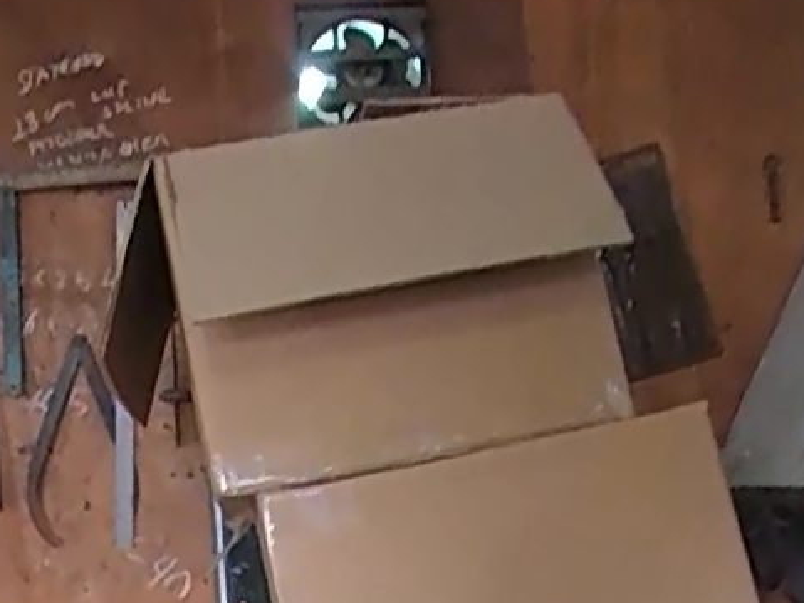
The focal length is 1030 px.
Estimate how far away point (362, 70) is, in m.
1.77
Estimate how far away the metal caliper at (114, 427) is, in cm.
184.3
